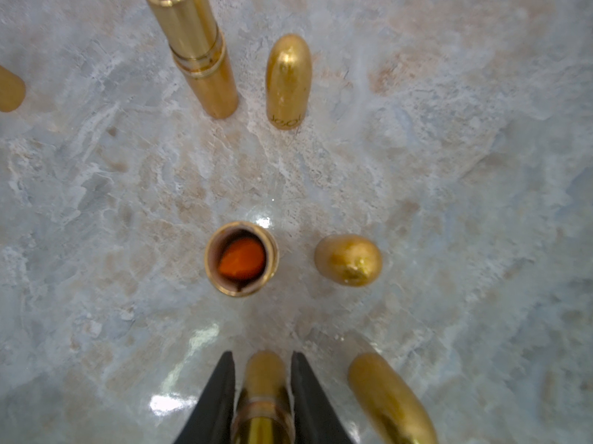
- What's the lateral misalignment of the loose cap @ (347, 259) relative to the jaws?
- Right by 2.6 cm
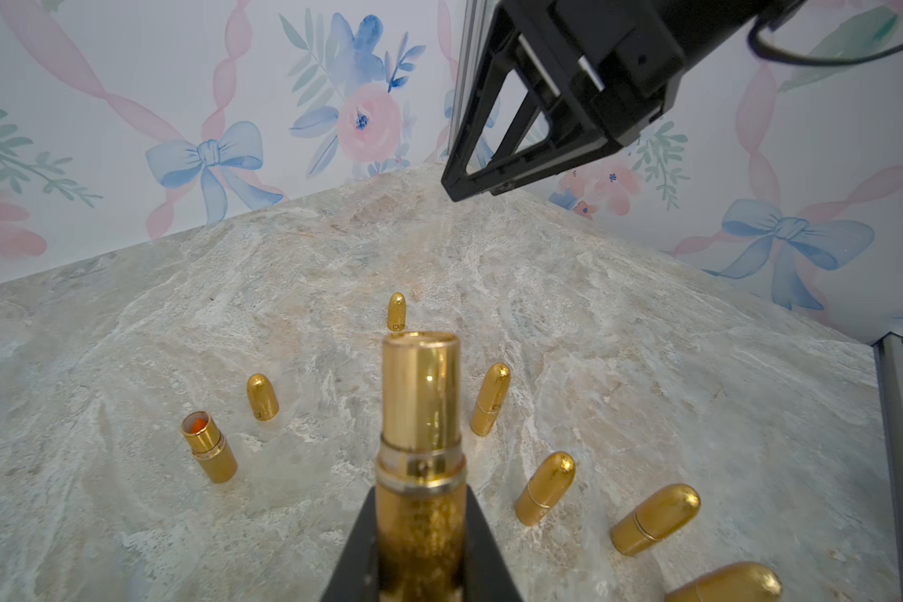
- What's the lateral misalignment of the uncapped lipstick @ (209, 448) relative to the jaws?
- Left by 13.3 cm
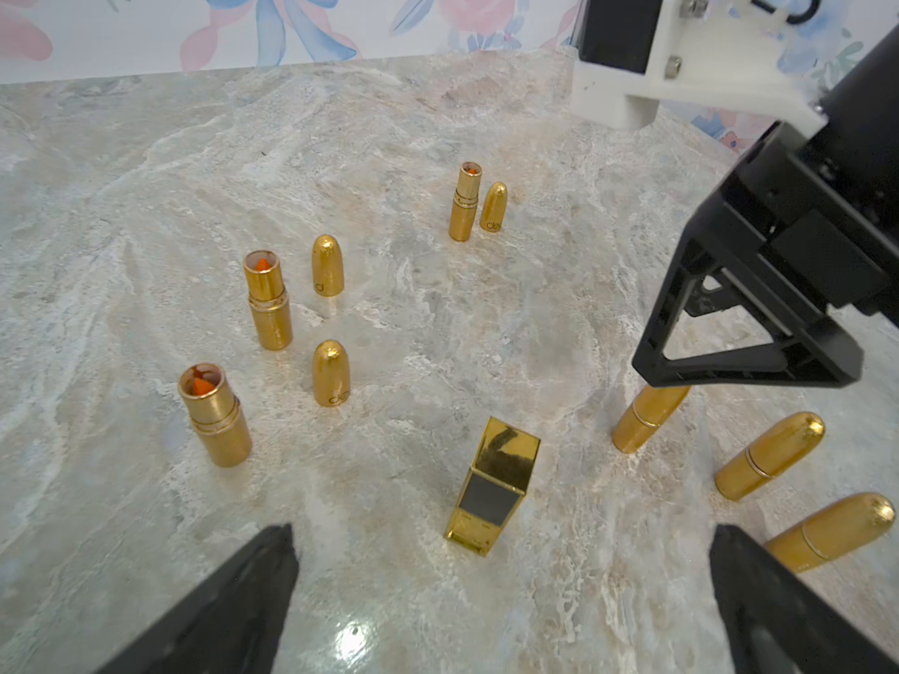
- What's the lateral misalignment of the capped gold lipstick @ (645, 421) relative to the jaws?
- Right by 8.0 cm
